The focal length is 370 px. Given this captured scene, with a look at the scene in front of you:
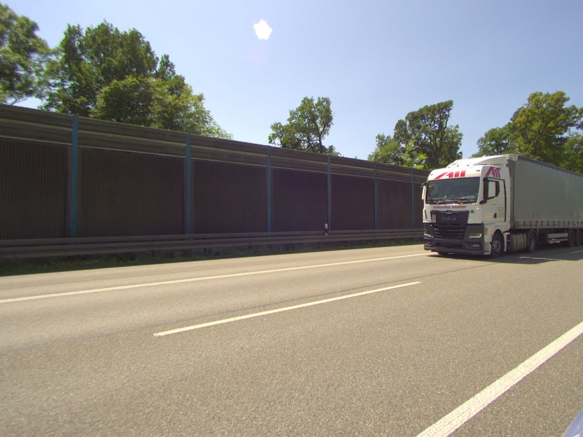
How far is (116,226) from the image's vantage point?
13608mm

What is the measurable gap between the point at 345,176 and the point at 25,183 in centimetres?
1467

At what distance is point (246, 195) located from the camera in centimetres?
1699

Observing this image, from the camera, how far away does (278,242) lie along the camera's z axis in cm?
1634

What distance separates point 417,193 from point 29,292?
2281cm

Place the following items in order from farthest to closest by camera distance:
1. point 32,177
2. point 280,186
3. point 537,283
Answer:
point 280,186
point 32,177
point 537,283

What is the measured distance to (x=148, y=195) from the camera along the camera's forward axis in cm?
1434

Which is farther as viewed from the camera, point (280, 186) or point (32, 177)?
point (280, 186)

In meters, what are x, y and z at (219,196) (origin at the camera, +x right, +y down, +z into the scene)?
(-3.09, -0.91, 16.17)

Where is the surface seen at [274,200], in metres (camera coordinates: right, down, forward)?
(-0.83, -0.83, 17.95)

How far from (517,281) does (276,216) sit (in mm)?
11424

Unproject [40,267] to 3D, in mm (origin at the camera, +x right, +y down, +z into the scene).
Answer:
(-7203, 1358, 10979)

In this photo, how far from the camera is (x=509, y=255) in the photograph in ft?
46.1

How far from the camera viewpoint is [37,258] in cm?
1174

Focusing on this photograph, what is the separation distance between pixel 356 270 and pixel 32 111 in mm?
11415

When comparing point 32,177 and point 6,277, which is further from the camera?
point 32,177

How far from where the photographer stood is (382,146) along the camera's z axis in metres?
76.0

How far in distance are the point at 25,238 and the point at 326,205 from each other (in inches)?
517

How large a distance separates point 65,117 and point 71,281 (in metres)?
6.61

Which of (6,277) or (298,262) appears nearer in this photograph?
(6,277)

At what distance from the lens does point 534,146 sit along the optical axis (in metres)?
62.0

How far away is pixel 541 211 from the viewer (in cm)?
1593

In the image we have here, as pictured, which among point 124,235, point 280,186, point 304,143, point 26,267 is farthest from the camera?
point 304,143
